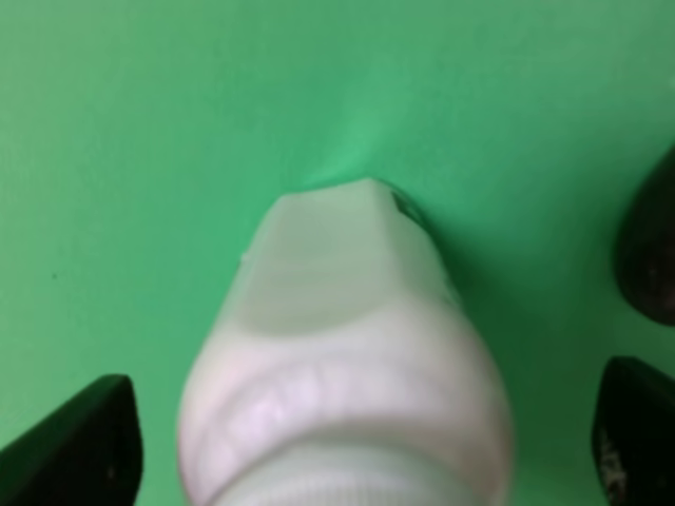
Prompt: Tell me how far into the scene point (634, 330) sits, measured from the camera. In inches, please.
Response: 8.7

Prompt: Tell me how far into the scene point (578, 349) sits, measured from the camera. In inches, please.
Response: 8.8

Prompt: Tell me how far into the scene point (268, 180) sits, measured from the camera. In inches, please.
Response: 8.1

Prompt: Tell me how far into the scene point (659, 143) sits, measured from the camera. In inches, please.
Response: 8.0

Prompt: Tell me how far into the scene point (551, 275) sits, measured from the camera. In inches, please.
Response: 8.5

